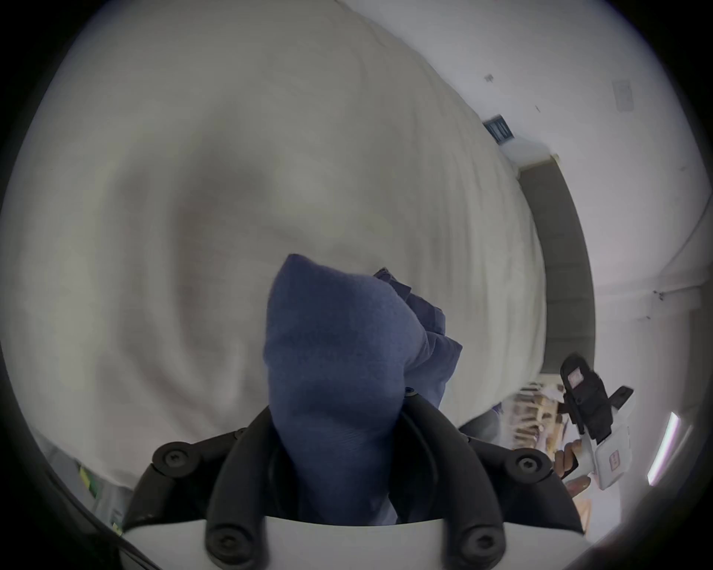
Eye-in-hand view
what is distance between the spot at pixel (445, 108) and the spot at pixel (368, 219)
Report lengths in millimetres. Approx. 497 millimetres.
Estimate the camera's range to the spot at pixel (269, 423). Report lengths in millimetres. Approx. 67 millimetres.
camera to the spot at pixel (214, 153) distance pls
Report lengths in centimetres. Approx. 10.7 centimetres.
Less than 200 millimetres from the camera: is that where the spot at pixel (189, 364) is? Yes.
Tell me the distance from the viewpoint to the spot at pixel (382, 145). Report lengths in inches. Approx. 8.2 inches.
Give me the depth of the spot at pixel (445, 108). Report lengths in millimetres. Approx. 388 millimetres.
